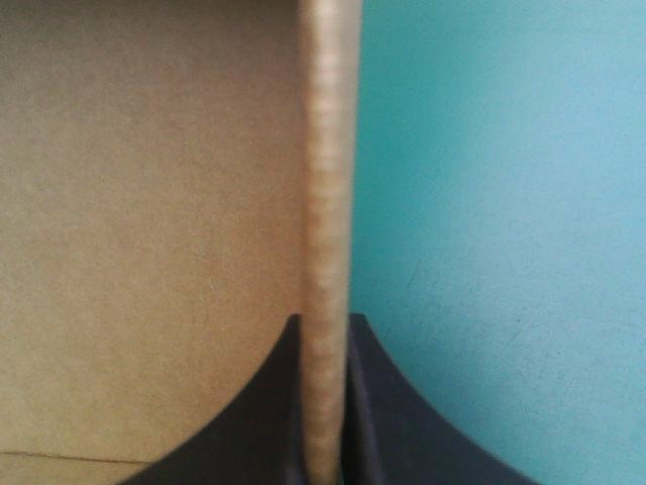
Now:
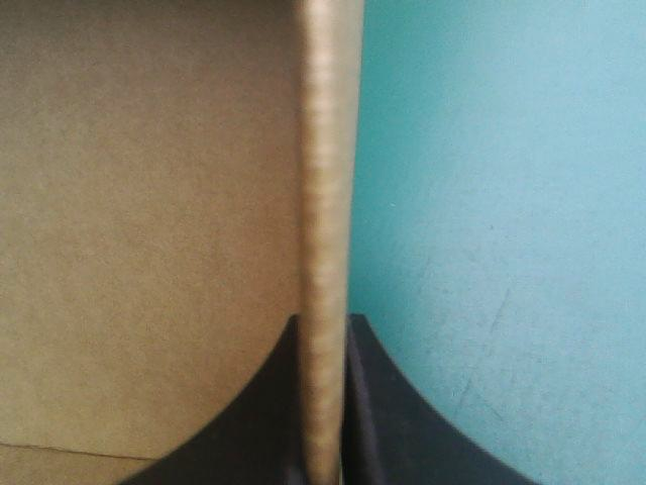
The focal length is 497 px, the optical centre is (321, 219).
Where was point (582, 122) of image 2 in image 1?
[480, 136]
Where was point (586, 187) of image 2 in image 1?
[481, 183]
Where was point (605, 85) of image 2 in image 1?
[497, 107]
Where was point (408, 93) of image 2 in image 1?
[357, 124]
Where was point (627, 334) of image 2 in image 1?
[504, 285]
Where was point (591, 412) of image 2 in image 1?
[477, 340]
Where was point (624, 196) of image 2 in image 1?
[507, 187]
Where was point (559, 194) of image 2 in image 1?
[462, 189]
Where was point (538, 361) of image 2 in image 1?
[442, 307]
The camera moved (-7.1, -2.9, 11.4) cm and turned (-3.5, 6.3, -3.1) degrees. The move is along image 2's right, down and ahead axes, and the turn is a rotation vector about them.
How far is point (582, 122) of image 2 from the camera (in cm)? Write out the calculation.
Match in image 1: (480, 136)
Lens distortion: small
With the camera's turn undone = (480, 136) rotated by (3.5, -6.3, 3.1) degrees = (428, 114)
Disparity in x = 428 - 582 = -154 px
Pixels from centre = 428 - 321 = 107 px
Depth = (focal length * move right - pixels from centre * move ahead) / disparity = (497 * (-7.1) - 107 * 11.4) / (-154) = (-3528.7 - 1219.8) / (-154) = -4748.5 / (-154) = 30.8 cm
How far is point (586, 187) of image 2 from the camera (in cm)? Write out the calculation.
Match in image 1: (481, 183)
Lens distortion: small
With the camera's turn undone = (481, 183) rotated by (3.5, -6.3, 3.1) degrees = (426, 161)
Disparity in x = 426 - 586 = -160 px
Pixels from centre = 426 - 321 = 105 px
Depth = (focal length * move right - pixels from centre * move ahead) / disparity = (497 * (-7.1) - 105 * 11.4) / (-160) = (-3528.7 - 1197) / (-160) = -4725.7 / (-160) = 29.5 cm
